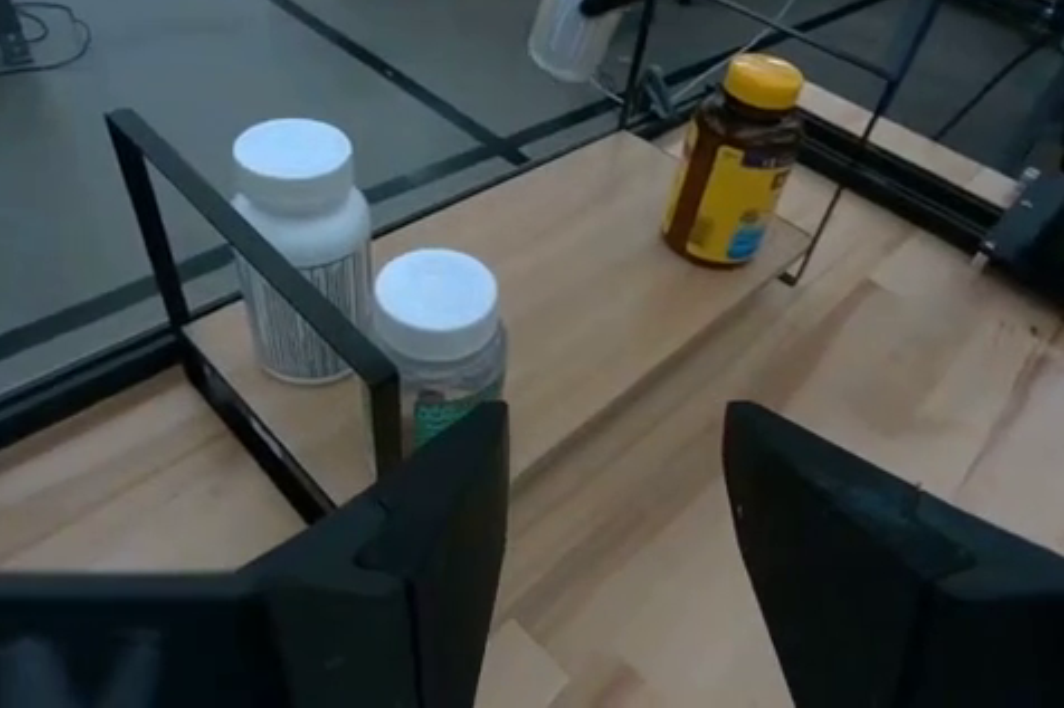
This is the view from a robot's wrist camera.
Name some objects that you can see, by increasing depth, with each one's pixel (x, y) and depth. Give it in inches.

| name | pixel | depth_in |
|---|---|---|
| clear bottle white cap | [432, 304] | 11.3 |
| clear bottle white cap | [293, 161] | 12.7 |
| brown bottle yellow cap | [765, 81] | 17.2 |

